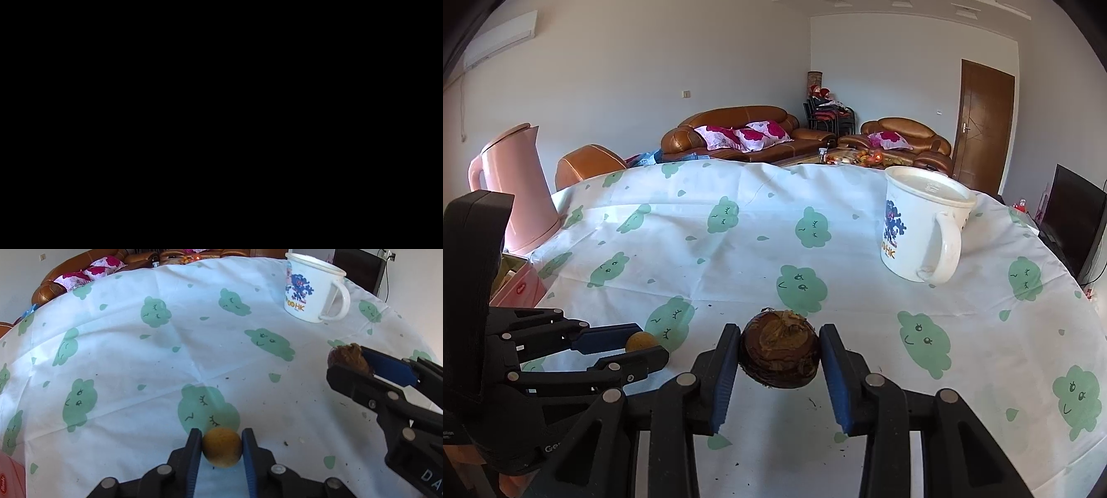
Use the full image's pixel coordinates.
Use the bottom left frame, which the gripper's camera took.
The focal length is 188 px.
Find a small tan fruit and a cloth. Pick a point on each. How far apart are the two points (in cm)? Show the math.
Small tan fruit: pixel (222, 451), depth ≈ 10.5 cm
Cloth: pixel (172, 361), depth ≈ 18.4 cm
Offset in the image plane ≈ 8.1 cm
Depth offset = 18.4 - 10.5 = 7.9 cm
Straight-line distance = √(offset in the image plane² + depth offset²) = √(8.1² + 7.9²) = 11.3 cm
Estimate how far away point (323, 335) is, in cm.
23.3
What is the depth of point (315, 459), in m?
0.120
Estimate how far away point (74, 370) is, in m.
0.175
